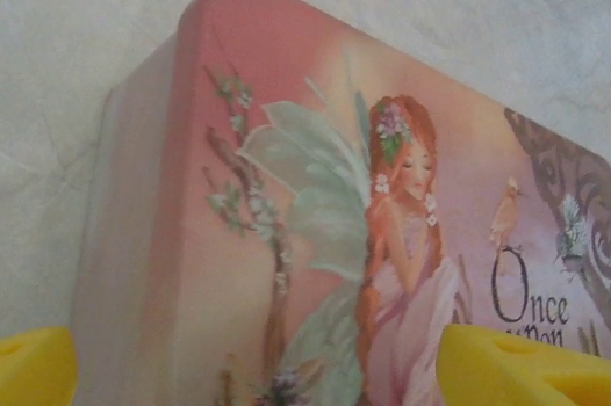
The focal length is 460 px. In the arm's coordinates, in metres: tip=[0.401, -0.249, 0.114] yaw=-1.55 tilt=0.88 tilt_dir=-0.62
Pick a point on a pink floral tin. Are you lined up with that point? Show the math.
Pink floral tin: at (311, 202)
Where the gripper would land if it went straight down: (238, 346)
Error right in the picture ≈ 0.022 m
Error up in the picture ≈ 0.034 m
Picture right, in the arm's axes = (cos(yaw), sin(yaw)) = (cos(-1.55), sin(-1.55)) = (0.021, -1.000)
Picture up, in the arm's axes = (-sin(yaw), cos(yaw)) = (1.000, 0.021)
Move = error right × picture right + error up × picture up = 0.022 × (0.021, -1.000) + 0.034 × (1.000, 0.021) = (0.034, -0.021) m
New position = tip + move = (0.401, -0.249) + (0.034, -0.021) = (0.435, -0.270) m
Distance to move = √(0.034² + (-0.021)²) = 0.040 m
Lined up (within 0.02 m)? 0.040 ≥ 0.02, so no
